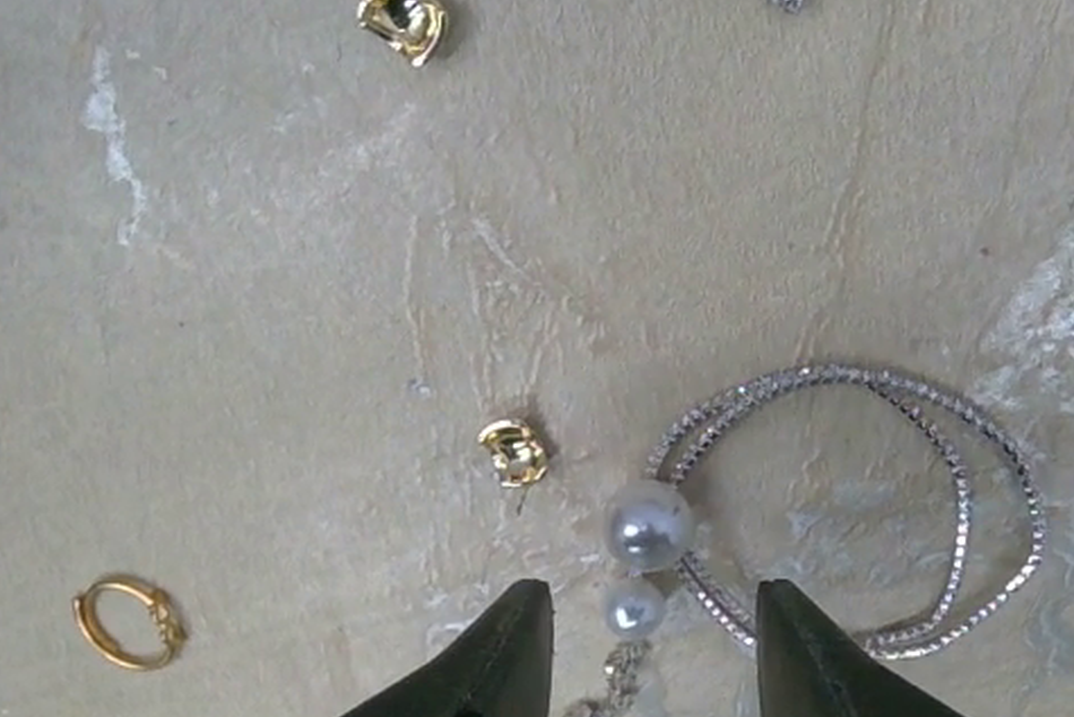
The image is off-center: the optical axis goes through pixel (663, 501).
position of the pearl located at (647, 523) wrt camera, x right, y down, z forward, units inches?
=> (-0.1, 0.2, 6.5)
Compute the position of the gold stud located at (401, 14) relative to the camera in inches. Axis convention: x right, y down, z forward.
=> (-1.5, -2.8, 5.6)
